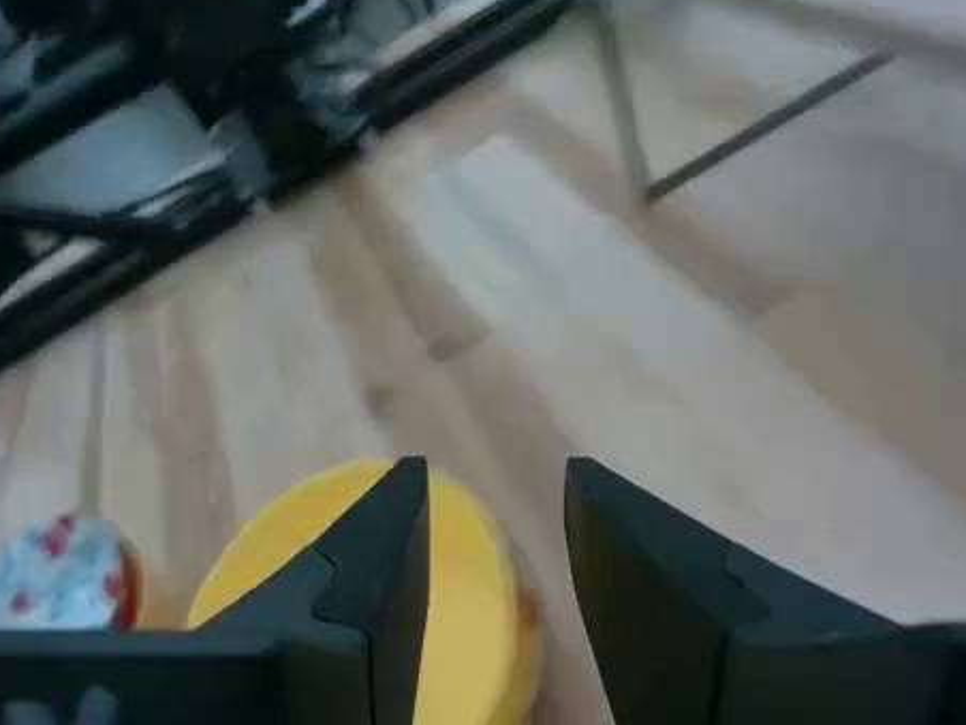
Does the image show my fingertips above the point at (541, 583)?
Yes.

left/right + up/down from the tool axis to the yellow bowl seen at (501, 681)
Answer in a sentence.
The offset is 0.9cm right and 9.4cm down.

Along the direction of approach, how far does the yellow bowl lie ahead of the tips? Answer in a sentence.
I'd say 5.3cm.

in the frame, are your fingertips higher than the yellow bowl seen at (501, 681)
Yes.

